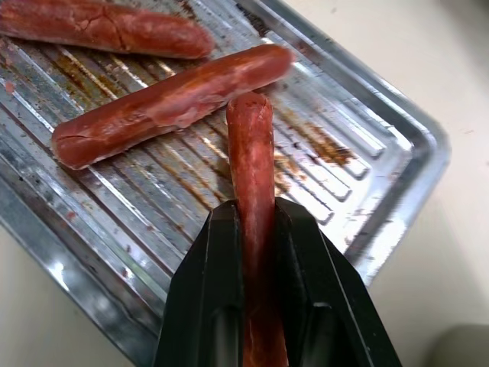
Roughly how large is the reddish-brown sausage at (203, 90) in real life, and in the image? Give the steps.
Real size ≈ 10.1 cm
Edge pixels: (55, 153), (291, 54)
Size in the image = √((291 - 55)² + (153 - 54)²) = 256 px
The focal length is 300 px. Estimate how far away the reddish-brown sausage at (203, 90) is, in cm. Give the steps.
Depth = focal length · real size / size in the image = 300 · 10.1 / 256 = 11.8 cm
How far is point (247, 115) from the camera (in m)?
0.094
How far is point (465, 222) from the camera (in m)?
0.135
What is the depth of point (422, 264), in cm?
12.4
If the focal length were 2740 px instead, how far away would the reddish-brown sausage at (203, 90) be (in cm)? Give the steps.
Depth = focal length · real size / size in the image = 2740 · 10.1 / 256 = 108.1 cm
